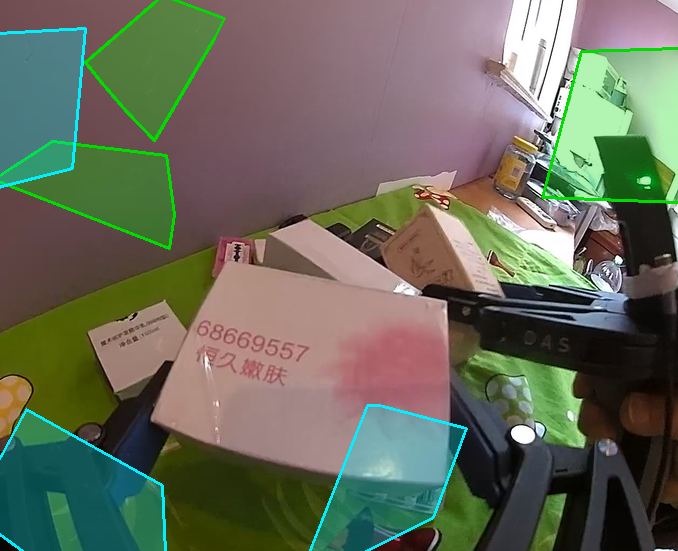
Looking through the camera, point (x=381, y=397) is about 0.086 m away.
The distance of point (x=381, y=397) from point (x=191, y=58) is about 0.195 m.
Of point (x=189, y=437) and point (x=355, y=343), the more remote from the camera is point (x=355, y=343).
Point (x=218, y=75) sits 0.173 m from the camera.
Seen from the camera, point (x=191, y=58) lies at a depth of 0.150 m.
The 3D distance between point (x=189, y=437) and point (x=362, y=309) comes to 0.063 m.
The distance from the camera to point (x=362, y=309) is 0.103 m.
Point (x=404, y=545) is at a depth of 0.122 m.
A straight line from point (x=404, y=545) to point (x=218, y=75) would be 0.282 m long.
